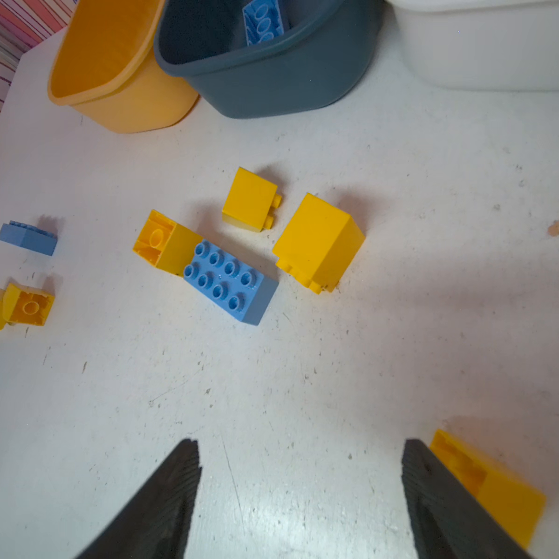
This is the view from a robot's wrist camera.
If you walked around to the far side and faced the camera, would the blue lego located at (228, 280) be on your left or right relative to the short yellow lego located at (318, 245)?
right

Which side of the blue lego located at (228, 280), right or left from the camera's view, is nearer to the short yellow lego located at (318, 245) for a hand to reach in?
right

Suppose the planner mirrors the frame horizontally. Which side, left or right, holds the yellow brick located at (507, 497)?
left

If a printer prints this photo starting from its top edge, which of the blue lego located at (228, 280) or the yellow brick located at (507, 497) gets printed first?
the blue lego

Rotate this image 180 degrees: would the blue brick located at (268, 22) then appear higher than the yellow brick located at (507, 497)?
no

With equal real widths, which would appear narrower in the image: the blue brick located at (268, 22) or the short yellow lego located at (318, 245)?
the blue brick

